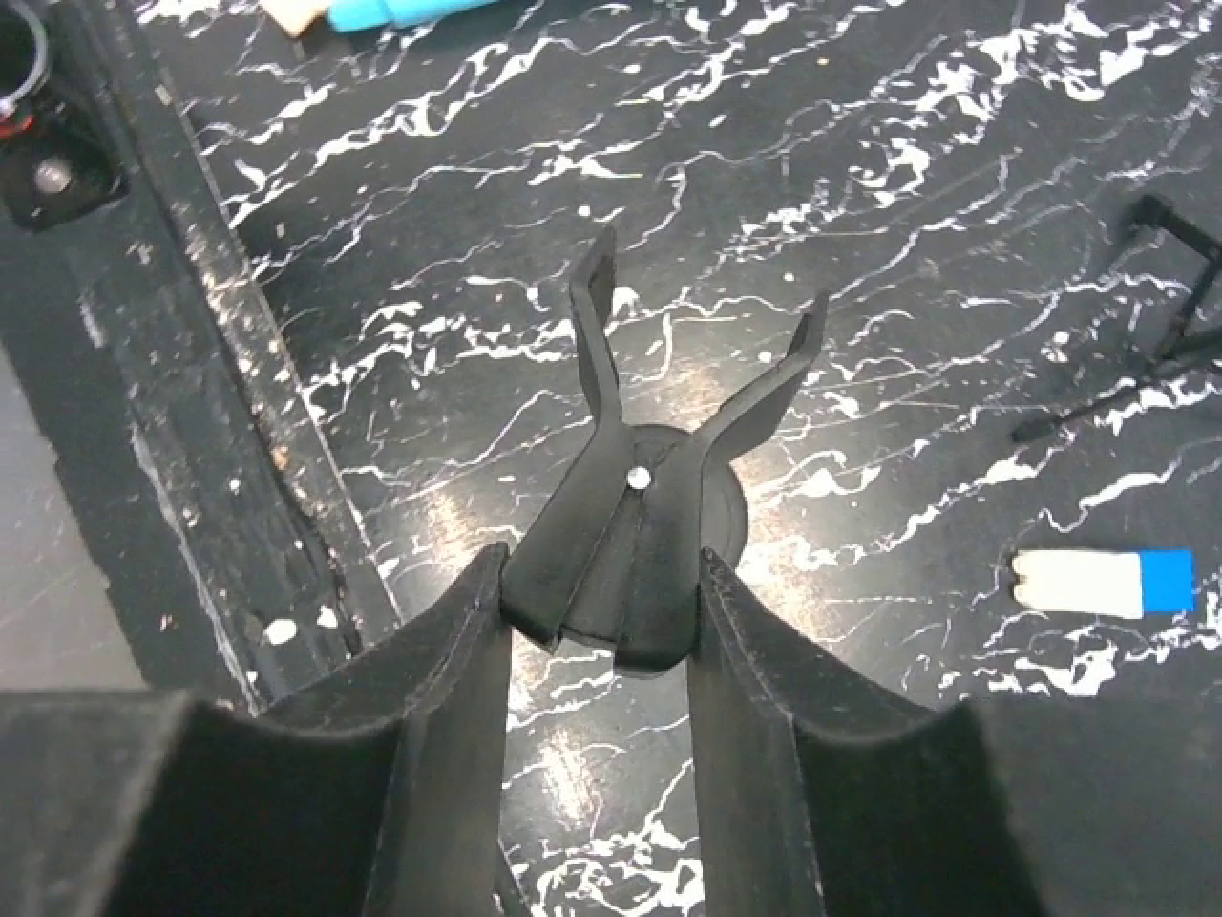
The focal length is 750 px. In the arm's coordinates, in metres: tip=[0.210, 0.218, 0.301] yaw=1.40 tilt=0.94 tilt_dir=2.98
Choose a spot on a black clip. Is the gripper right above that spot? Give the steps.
Black clip: pixel (604, 572)
Going straight down, the gripper lands at: (604, 565)
Offset right in the picture ≈ 0.001 m
Offset up in the picture ≈ 0.000 m
Picture right, in the arm's axes = (cos(yaw), sin(yaw)) = (cos(1.40), sin(1.40)) = (0.170, 0.985)
Picture up, in the arm's axes = (-sin(yaw), cos(yaw)) = (-0.985, 0.170)
Move = offset right × picture right + offset up × picture up = 0.001 × (0.170, 0.985) + 0.000 × (-0.985, 0.170) = (0.000, 0.001) m
Goal = tip + move = (0.210, 0.218) + (0.000, 0.001) = (0.210, 0.219) m
Length of the move = √(0.000² + 0.001²) = 0.001 m
Lined up (within 0.02 m)? 0.001 < 0.02, so yes
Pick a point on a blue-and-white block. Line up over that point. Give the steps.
Blue-and-white block: pixel (1114, 583)
Going straight down, the gripper lands at: (604, 565)
Offset right in the picture ≈ 0.261 m
Offset up in the picture ≈ -0.023 m
Picture right, in the arm's axes = (cos(yaw), sin(yaw)) = (cos(1.40), sin(1.40)) = (0.170, 0.985)
Picture up, in the arm's axes = (-sin(yaw), cos(yaw)) = (-0.985, 0.170)
Move = offset right × picture right + offset up × picture up = 0.261 × (0.170, 0.985) + (-0.023) × (-0.985, 0.170) = (0.067, 0.253) m
Goal = tip + move = (0.210, 0.218) + (0.067, 0.253) = (0.277, 0.471) m
Length of the move = √(0.067² + 0.253²) = 0.262 m
Lined up before moving (within 0.02 m)? 0.262 ≥ 0.02, so no
